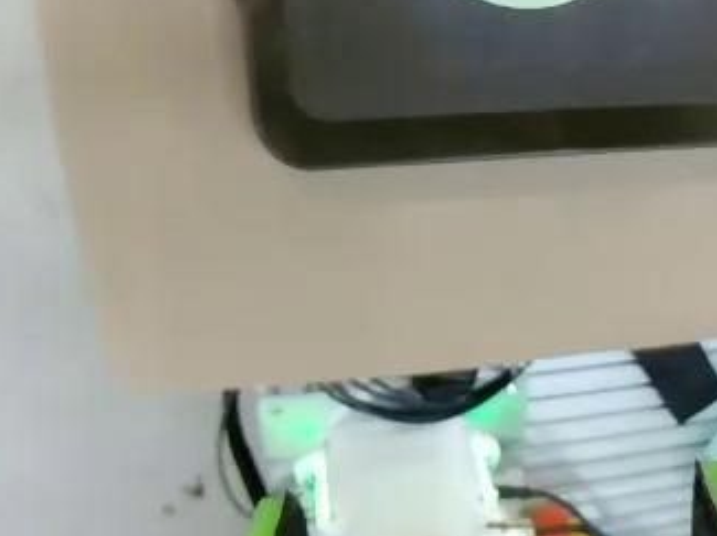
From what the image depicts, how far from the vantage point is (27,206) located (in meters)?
1.25

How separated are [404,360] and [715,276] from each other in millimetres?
241

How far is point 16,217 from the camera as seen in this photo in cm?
125.7

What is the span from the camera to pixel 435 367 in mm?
542

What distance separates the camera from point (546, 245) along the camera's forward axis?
0.51 metres

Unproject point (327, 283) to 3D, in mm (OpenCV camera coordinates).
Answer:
(-19, 10, 493)

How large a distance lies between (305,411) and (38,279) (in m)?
0.83

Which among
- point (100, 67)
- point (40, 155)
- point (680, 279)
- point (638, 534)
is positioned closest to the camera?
point (100, 67)

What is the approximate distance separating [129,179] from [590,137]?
271 mm

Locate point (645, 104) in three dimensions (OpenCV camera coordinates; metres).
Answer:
(0.178, -0.101, 0.469)

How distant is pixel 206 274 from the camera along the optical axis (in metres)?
0.48

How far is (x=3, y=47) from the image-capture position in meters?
1.11

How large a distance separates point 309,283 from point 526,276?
14.3 centimetres

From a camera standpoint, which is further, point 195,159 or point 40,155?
point 40,155

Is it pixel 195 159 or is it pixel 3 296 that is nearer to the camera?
pixel 195 159

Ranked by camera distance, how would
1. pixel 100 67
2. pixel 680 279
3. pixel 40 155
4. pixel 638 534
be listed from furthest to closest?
pixel 40 155, pixel 638 534, pixel 680 279, pixel 100 67

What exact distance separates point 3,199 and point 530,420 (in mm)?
934

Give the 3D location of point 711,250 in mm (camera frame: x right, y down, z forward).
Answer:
(255, -11, 542)

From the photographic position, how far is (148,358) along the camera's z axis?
498 millimetres

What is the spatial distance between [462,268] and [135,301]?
0.673ft

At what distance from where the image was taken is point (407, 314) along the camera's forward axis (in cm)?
51.6

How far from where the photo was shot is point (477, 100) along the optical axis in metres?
0.45
